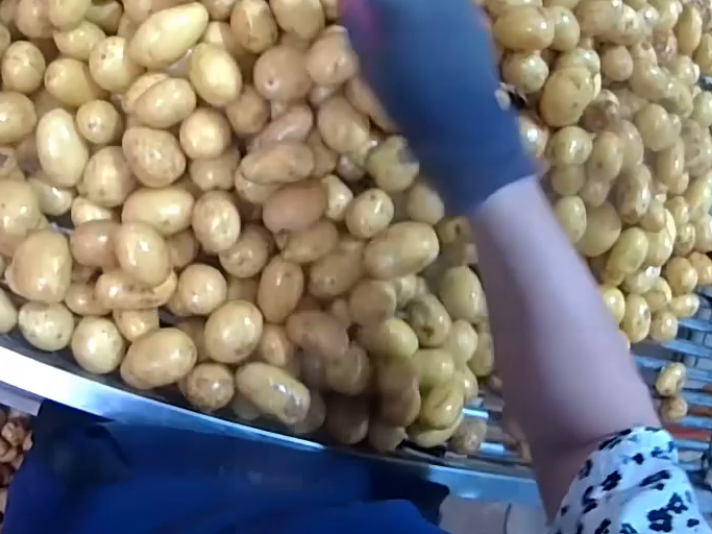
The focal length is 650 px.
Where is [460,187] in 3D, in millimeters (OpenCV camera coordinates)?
(57, -41, 342)

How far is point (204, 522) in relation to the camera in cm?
29.7

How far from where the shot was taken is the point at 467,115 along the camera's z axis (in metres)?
0.330

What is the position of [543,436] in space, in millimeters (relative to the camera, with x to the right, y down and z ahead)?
(113, 103, 364)

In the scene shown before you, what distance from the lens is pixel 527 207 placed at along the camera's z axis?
0.334 metres

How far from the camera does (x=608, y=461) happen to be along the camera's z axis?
1.044 ft

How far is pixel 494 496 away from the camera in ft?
1.801

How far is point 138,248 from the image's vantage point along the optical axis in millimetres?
422

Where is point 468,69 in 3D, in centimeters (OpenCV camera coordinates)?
(6.2, -10.3, 33.1)

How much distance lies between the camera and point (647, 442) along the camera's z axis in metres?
0.323

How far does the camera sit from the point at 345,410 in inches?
20.82

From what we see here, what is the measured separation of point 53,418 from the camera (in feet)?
1.528
